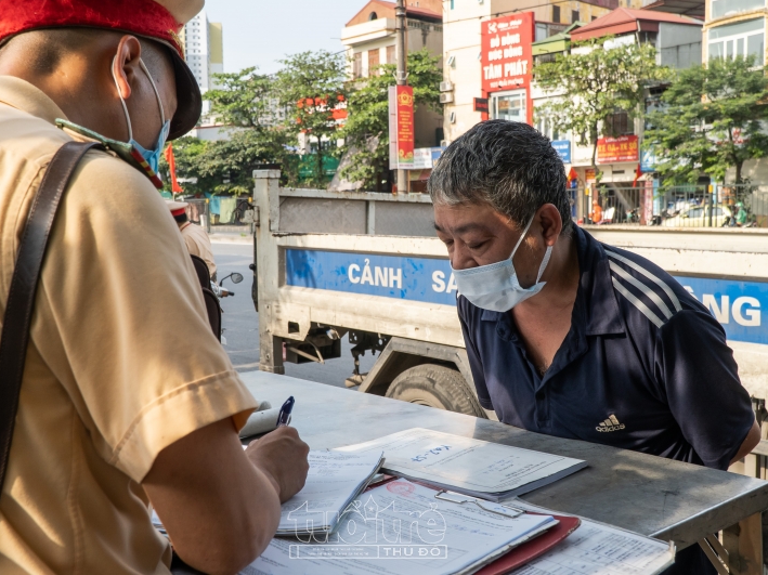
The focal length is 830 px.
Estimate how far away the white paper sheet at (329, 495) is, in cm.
147.7
